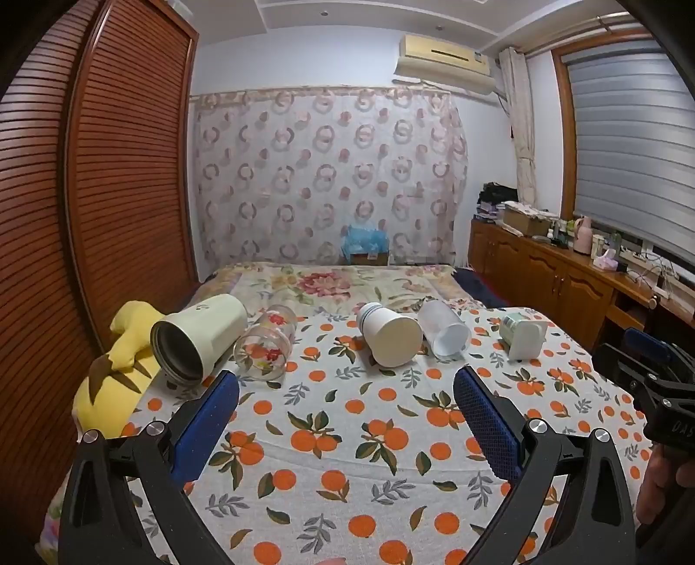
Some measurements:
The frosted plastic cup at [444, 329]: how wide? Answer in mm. About 55 millimeters.
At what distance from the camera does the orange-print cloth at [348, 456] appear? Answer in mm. About 214 millimeters.
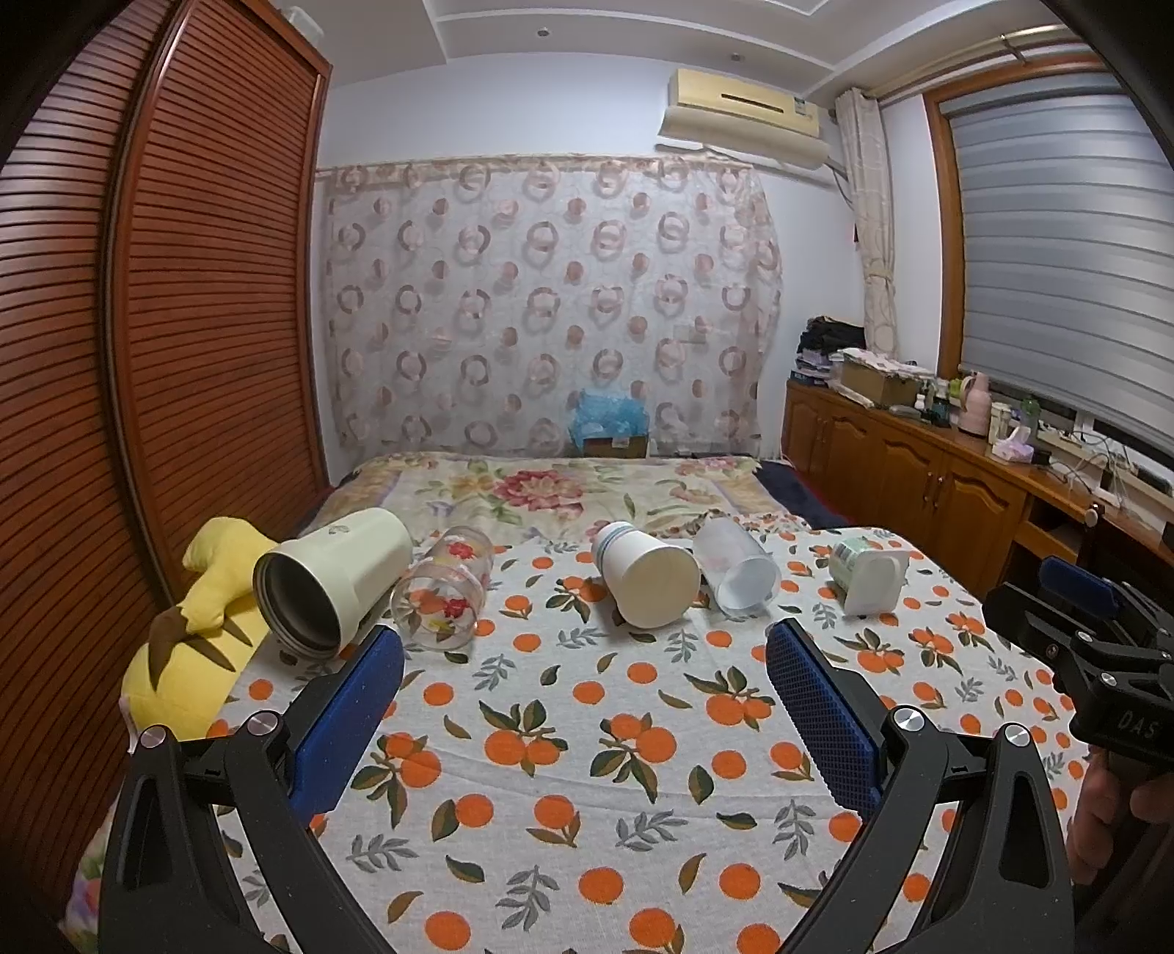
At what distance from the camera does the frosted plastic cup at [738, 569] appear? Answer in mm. About 346 millimeters.
